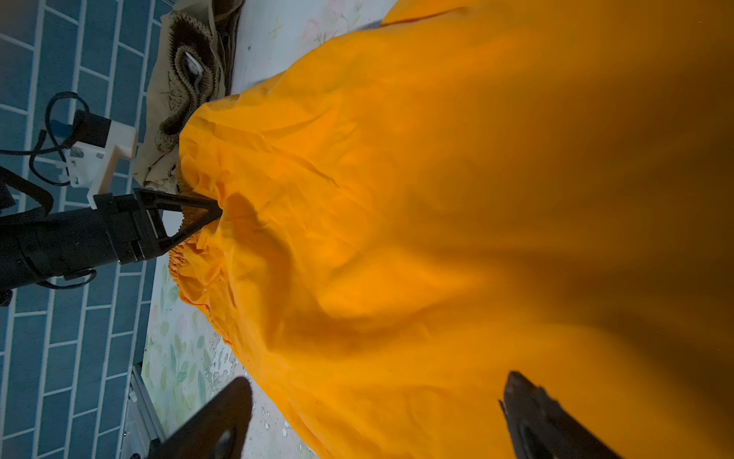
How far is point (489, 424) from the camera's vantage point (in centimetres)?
13.8

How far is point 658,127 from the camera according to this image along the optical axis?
4.27 inches

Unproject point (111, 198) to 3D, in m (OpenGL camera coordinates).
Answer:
(-0.226, 0.031, -0.222)

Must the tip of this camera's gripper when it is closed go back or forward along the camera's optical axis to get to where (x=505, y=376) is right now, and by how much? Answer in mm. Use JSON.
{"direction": "forward", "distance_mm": 39}

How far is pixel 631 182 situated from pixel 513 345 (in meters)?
0.09

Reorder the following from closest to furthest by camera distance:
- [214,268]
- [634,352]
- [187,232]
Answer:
[634,352]
[187,232]
[214,268]

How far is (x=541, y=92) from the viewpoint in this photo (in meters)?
0.13

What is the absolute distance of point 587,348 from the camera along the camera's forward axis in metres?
0.11

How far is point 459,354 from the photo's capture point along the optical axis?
14.6 cm

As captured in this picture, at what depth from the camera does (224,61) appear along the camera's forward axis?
35.0cm

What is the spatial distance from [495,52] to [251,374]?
12.44 inches

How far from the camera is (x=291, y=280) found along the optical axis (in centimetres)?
21.9

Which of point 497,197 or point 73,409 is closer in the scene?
point 497,197

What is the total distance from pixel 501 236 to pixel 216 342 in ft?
1.21

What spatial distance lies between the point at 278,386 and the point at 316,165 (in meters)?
0.18

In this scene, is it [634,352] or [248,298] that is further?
[248,298]

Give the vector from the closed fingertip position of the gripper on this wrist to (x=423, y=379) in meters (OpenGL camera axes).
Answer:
(0.032, -0.031, -0.063)

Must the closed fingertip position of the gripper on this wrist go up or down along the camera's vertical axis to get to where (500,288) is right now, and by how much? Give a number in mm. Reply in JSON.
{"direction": "up", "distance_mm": 25}

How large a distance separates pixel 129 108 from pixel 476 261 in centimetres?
65.7

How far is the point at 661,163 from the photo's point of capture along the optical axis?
0.11m

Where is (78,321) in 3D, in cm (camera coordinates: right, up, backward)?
(-57.2, -15.1, -49.9)

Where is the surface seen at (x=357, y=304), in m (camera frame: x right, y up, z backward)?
(-0.011, -0.045, -0.186)

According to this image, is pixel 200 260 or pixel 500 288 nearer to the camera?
pixel 500 288

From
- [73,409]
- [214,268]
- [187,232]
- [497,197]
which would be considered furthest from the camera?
[73,409]

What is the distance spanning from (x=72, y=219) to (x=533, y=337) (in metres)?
0.35

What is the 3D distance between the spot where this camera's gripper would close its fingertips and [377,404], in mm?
96

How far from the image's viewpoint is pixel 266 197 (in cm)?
25.3
